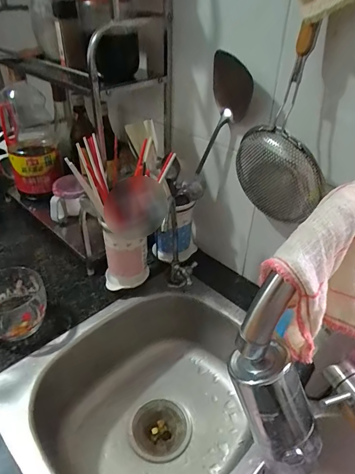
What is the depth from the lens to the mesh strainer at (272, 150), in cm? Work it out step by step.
Edges: (302, 22), (307, 217)
Actual size across the view ≈ 26.4 cm
Apparent size = √((307 - 302)² + (217 - 22)²) = 195 px
Focal length ≈ 350 px
Distance = focal length × actual size / apparent size = 350 × 26.4 / 195 = 47.4 cm
